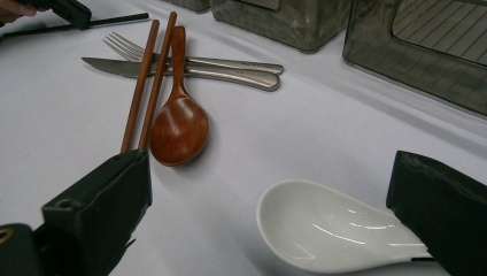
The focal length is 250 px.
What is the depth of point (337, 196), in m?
0.126
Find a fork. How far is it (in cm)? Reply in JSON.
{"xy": [129, 50], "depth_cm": 29.0}
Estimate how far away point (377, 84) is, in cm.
18.5
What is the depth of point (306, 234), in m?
0.118
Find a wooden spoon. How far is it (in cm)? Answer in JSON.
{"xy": [179, 129], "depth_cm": 16.9}
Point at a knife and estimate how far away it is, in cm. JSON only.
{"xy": [264, 81], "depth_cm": 20.4}
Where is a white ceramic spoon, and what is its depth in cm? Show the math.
Pixel: (330, 235)
Edges: (259, 204), (397, 263)
Apparent span = sqrt((397 - 259)**2 + (263 - 204)**2) = 150 px
True span ~ 6.4 cm
Distance from the camera = focal length * true span / apparent span = 250 * 6.4 / 150 = 10.7 cm
